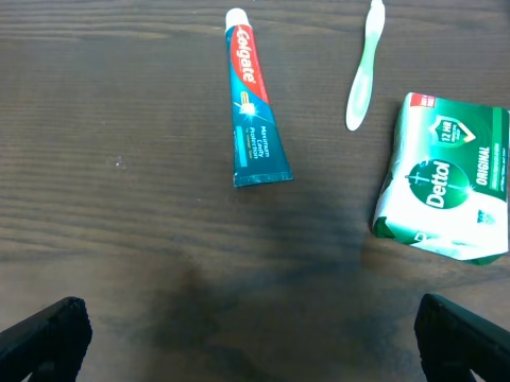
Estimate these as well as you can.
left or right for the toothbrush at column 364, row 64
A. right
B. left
A
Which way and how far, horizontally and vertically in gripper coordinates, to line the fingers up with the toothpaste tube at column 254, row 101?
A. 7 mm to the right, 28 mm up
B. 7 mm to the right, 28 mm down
A
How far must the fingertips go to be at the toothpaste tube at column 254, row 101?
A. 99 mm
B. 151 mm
B
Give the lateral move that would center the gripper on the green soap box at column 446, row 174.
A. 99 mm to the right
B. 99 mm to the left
A
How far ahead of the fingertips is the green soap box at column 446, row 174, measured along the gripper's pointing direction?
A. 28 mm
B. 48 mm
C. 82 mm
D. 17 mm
C
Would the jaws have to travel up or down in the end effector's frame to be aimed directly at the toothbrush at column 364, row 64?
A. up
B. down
A
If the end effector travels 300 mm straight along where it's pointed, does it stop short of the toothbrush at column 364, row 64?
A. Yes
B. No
B
